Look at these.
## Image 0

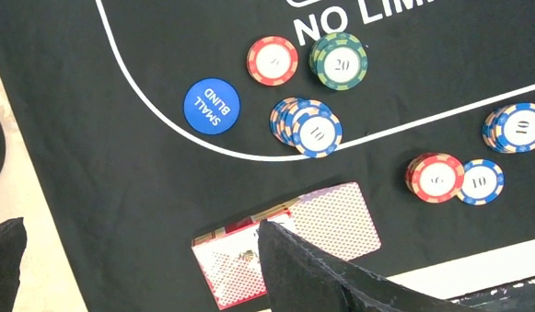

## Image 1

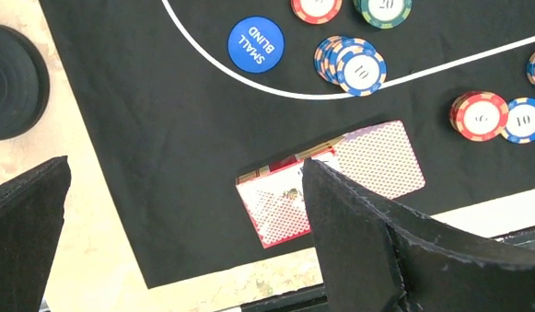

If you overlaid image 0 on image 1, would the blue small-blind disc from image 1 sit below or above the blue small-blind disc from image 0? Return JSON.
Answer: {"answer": "above"}
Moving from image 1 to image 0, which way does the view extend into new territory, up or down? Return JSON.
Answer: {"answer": "up"}
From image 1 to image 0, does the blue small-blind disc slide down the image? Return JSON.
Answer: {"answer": "yes"}
